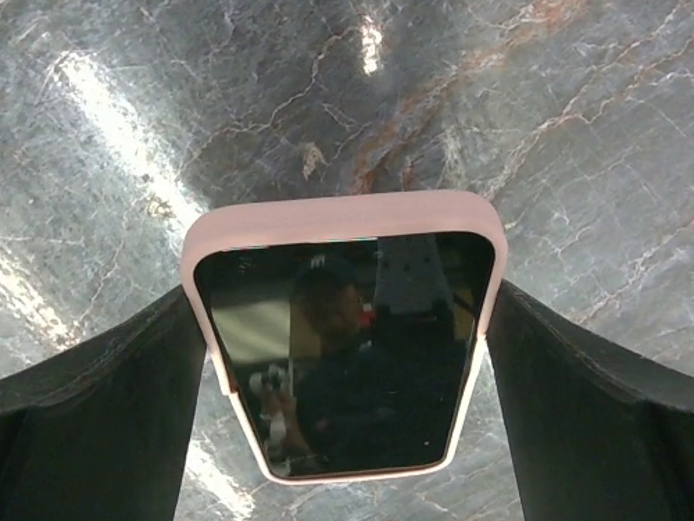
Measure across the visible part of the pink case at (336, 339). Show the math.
Actual size ~ 7.3 cm
Endpoints: (208, 349), (487, 328)
Size in pixels = sqrt((487 - 208)**2 + (349 - 328)**2) = 280 px
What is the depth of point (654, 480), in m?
0.06
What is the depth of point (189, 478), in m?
0.23
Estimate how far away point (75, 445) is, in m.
0.07
